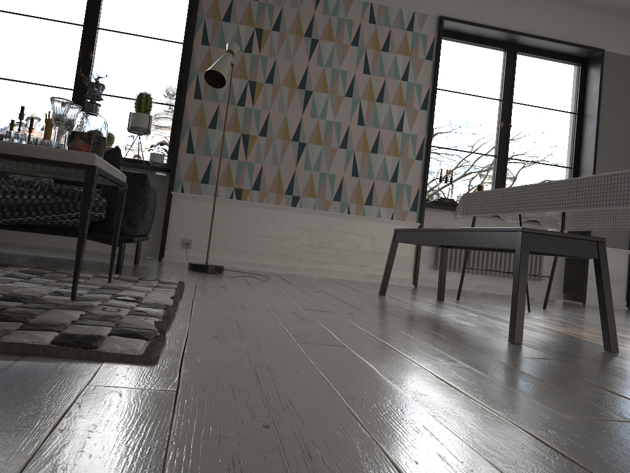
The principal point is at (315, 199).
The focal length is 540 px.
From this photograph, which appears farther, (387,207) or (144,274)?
(387,207)

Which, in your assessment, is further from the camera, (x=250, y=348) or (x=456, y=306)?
(x=456, y=306)

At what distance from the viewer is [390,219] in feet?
16.7

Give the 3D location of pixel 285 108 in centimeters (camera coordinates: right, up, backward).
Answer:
(-27, 82, -496)

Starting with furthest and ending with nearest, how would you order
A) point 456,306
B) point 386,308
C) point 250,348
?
point 456,306 → point 386,308 → point 250,348

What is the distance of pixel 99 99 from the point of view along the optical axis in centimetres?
237

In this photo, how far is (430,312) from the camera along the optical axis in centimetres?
292

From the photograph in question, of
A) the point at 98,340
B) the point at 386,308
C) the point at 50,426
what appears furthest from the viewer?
the point at 386,308

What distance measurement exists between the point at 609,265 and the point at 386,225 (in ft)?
7.86

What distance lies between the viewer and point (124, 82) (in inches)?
1361

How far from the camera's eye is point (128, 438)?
75cm

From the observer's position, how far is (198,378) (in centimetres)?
108

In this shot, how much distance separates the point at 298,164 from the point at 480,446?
4.15 meters

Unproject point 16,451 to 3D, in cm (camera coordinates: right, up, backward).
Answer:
(-37, -31, -67)

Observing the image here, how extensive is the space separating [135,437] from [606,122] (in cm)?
595

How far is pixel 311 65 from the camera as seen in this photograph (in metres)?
5.03

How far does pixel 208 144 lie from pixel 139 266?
1468 mm

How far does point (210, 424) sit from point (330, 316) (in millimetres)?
1485

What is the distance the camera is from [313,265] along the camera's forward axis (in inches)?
194

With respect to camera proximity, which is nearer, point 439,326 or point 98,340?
point 98,340

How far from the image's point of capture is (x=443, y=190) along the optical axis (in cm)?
3841

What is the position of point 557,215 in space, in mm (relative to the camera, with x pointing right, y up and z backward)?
(1853, -122, -4155)

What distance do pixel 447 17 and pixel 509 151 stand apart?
36661 mm
